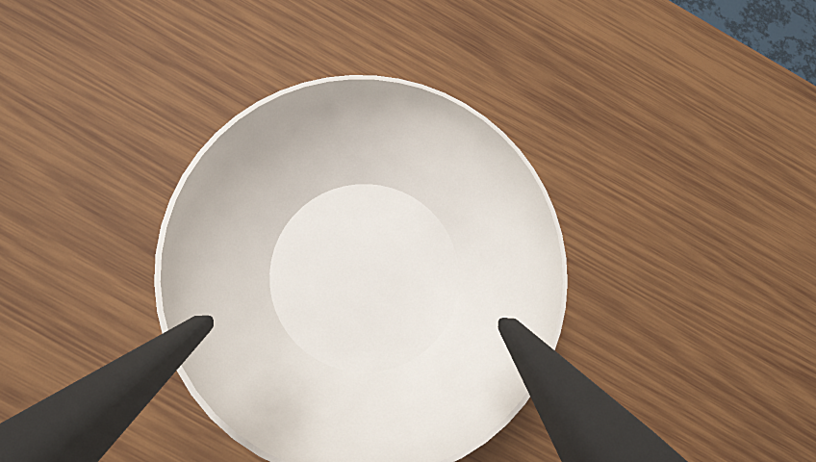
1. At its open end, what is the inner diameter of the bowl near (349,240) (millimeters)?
164 mm.
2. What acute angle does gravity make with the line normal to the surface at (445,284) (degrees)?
0 deg.
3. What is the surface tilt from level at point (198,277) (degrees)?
56 deg.
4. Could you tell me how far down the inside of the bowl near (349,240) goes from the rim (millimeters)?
45 mm.
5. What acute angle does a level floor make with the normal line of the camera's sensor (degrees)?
73 deg.
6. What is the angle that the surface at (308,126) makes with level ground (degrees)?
55 deg.
